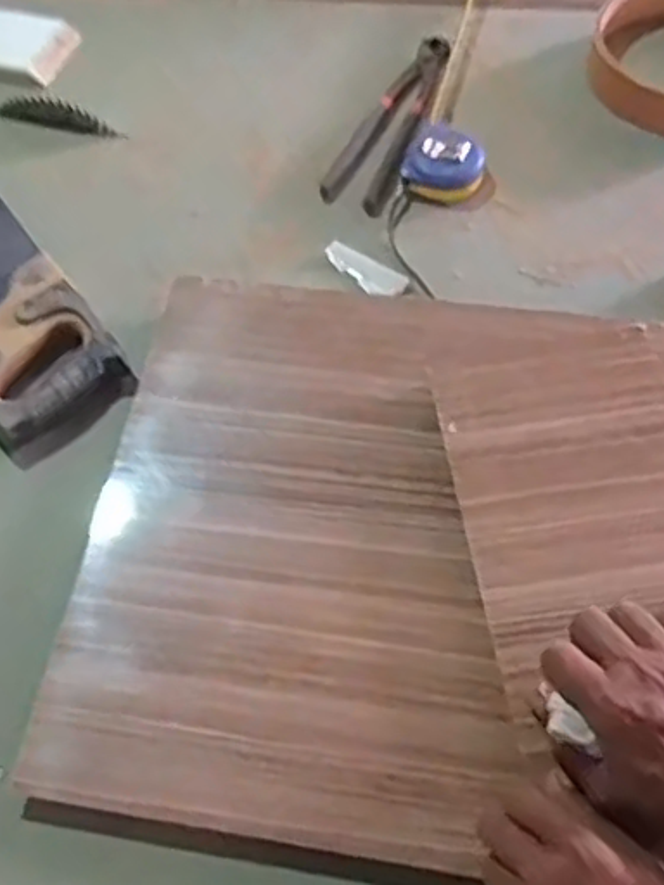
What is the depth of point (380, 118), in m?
0.88
